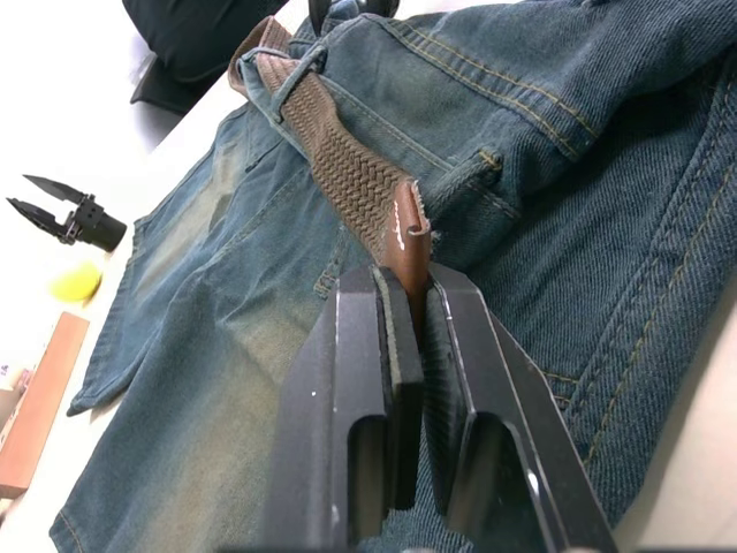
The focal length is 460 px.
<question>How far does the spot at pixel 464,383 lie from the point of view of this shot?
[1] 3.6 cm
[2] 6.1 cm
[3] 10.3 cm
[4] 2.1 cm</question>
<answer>[2]</answer>
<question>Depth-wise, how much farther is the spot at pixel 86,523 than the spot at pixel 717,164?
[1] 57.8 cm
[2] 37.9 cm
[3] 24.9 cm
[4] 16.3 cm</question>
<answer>[4]</answer>
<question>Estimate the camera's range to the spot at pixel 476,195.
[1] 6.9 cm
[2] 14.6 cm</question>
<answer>[2]</answer>
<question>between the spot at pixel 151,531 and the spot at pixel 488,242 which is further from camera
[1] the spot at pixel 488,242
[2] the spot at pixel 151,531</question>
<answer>[2]</answer>
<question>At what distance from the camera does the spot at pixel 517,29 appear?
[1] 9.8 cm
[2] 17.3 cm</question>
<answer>[2]</answer>
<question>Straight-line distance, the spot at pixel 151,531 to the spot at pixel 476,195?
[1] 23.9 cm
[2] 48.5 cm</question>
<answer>[1]</answer>
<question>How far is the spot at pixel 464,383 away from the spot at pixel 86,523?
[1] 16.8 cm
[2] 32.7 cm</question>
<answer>[2]</answer>
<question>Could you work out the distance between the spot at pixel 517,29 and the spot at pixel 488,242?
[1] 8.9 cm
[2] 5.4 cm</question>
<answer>[1]</answer>
